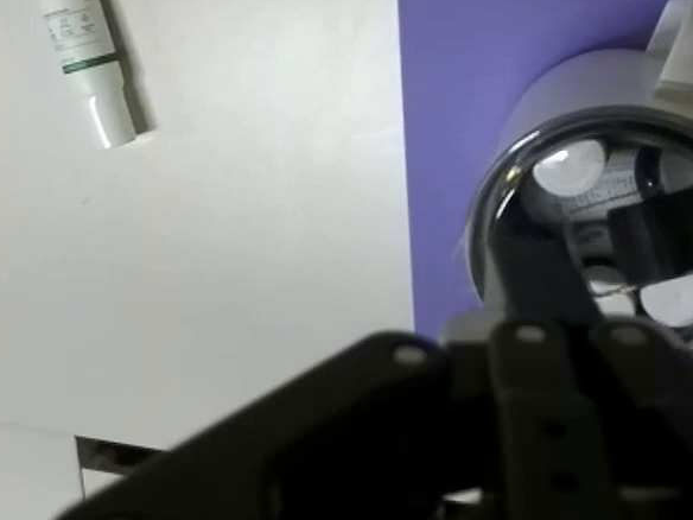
**Question:** Distance from camera to point (x=5, y=471) minus distance to point (x=185, y=17): what is it? Measure in inches.
**Answer:** 5.2 inches

**Question:** From the camera's point of view, which is nearer: point (x=582, y=97) or point (x=172, y=424)?
**Answer:** Point (x=582, y=97)

**Question:** How far does the camera sit from point (x=445, y=210)? Measure in inches.
**Answer:** 14.0 inches

**Question:** how far away is point (x=364, y=365) from the camera in this shot
Measure in inches.
**Answer:** 4.7 inches

**Question:** Can you tell if point (x=437, y=157) is more than 30 inches away from the camera?
**Answer:** Nope

**Question:** Kindly provide the distance between point (x=172, y=424) and point (x=5, y=471). Measure in inches.
**Answer:** 4.5 inches

